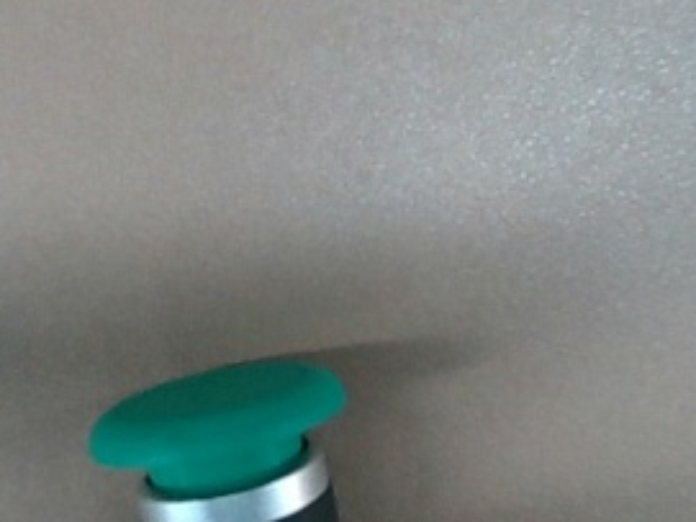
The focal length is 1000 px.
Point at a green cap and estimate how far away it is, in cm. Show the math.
Position in the image: (209, 433)
Edges: (94, 456), (343, 406)
Apparent size = sqrt((343 - 94)**2 + (456 - 406)**2) = 254 px
Physical size ~ 3.7 cm
Depth = focal length * physical size / apparent size = 1000 * 3.7 / 254 = 14.6 cm
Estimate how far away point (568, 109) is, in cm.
16.1
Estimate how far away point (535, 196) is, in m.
0.162
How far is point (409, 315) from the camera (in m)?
0.165
